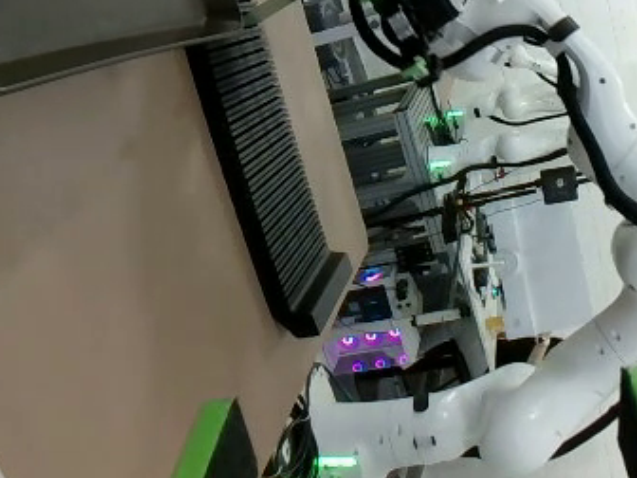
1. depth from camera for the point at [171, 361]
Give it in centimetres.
57.2
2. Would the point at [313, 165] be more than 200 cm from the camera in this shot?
No
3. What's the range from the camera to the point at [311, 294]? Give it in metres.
0.819
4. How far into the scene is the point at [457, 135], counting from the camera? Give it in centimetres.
294.9
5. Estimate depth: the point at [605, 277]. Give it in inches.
167.6
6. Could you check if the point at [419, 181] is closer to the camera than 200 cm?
No
